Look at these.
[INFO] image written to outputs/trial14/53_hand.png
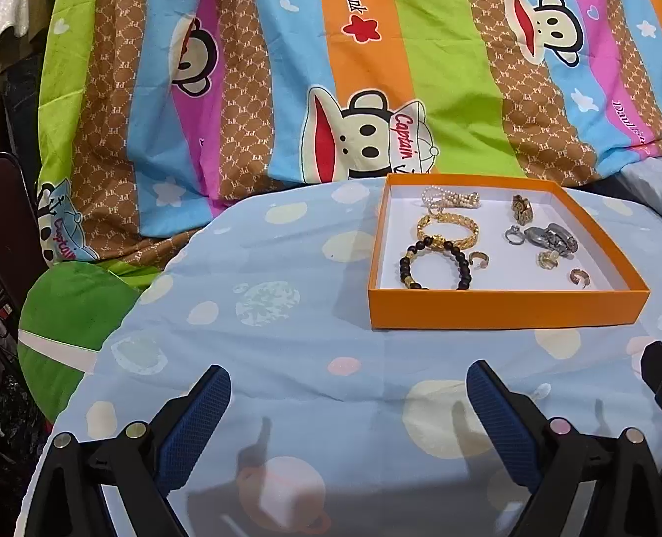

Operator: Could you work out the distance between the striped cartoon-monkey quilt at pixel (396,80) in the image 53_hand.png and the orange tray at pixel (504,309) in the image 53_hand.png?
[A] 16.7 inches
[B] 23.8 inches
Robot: A
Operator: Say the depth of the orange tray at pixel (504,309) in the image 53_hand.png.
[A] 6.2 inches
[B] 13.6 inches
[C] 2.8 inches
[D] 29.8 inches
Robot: A
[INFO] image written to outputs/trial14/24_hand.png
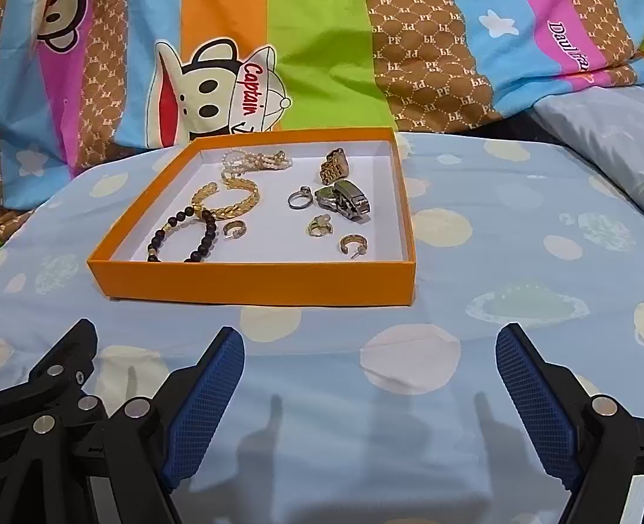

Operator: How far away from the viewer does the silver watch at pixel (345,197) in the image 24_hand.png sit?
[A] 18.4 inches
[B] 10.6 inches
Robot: B
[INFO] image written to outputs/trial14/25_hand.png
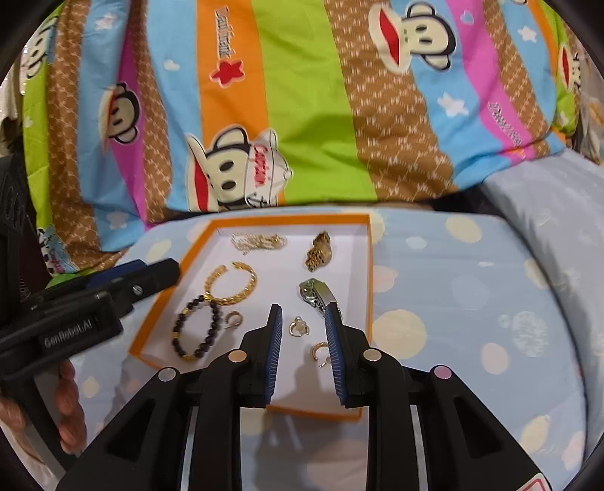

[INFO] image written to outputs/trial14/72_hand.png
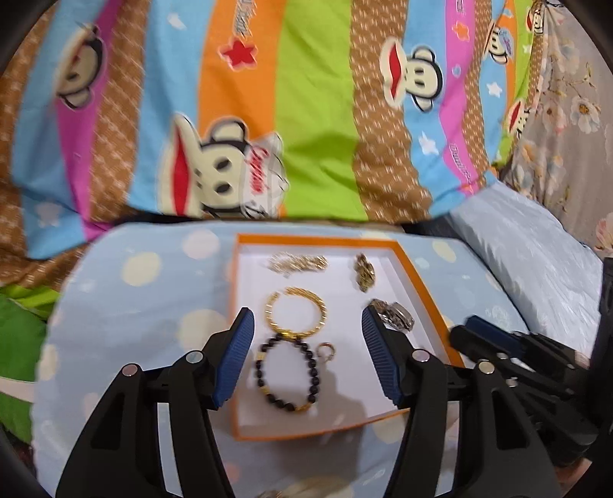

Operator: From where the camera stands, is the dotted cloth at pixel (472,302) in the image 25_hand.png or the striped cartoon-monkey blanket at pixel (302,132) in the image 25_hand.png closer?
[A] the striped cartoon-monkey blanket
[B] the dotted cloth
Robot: B
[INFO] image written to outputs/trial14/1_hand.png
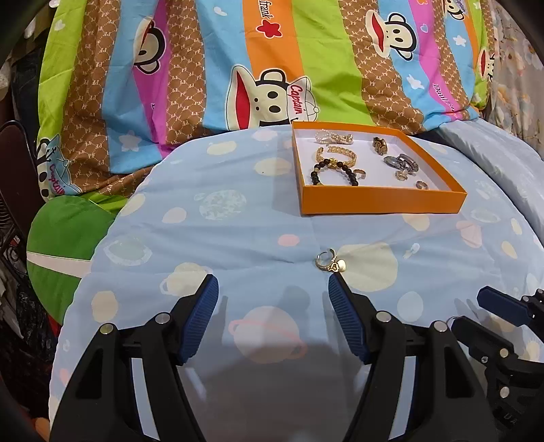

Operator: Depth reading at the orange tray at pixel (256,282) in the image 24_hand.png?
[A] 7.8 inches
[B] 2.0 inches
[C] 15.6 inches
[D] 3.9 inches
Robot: A
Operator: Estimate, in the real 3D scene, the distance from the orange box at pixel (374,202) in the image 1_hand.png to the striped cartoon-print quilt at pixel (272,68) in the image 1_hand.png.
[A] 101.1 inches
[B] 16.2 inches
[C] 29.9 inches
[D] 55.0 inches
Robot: B
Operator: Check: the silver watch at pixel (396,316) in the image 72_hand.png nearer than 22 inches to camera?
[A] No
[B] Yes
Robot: B
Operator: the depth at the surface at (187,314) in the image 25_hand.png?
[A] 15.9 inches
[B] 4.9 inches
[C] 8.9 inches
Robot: C
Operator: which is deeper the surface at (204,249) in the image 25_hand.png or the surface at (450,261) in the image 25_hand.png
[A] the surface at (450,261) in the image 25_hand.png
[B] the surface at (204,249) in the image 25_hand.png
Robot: B
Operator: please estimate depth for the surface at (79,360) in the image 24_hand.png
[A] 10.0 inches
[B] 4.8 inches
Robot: B
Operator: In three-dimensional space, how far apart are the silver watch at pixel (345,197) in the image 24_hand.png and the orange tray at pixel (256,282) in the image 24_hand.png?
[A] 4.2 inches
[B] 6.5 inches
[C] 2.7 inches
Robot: A
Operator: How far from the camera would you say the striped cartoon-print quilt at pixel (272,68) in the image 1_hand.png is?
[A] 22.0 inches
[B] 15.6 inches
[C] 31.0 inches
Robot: B
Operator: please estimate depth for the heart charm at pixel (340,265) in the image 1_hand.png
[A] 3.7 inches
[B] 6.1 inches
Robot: B
